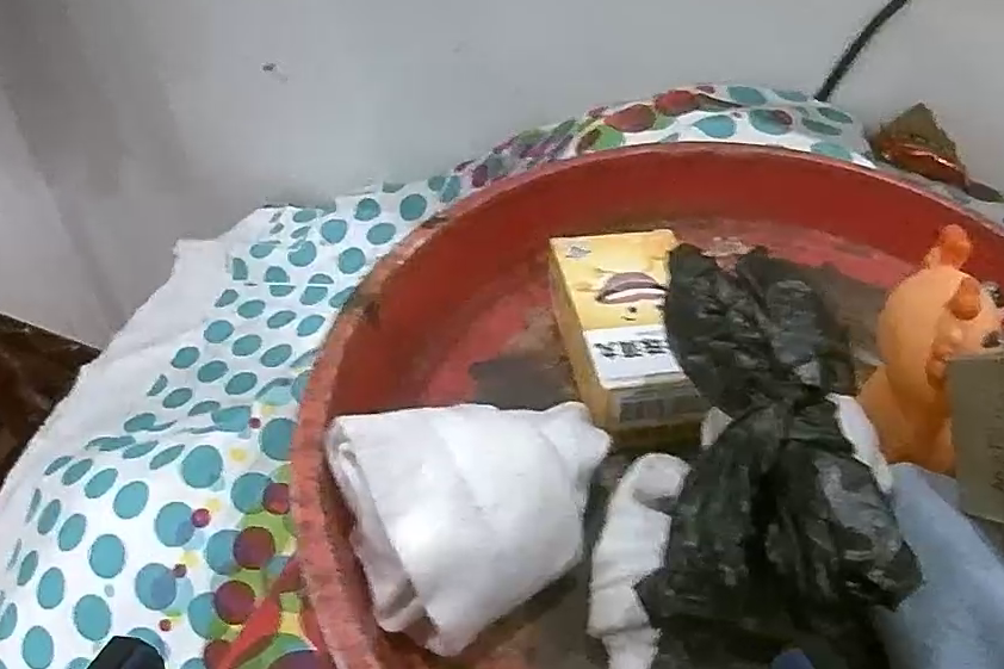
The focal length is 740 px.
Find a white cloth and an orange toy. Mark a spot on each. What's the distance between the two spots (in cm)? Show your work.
White cloth: at (466, 499), depth ≈ 18.0 cm
Orange toy: at (936, 316), depth ≈ 18.4 cm
Difference in the image plane ≈ 14.8 cm
Depth difference = 18.4 − 18.0 = 0.4 cm
Total distance = √(difference in the image plane² + depth difference²) = √(14.8² + 0.4²) = 14.8 cm
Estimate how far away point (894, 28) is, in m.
0.331
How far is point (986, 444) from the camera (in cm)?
15.9
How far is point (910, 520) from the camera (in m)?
0.174
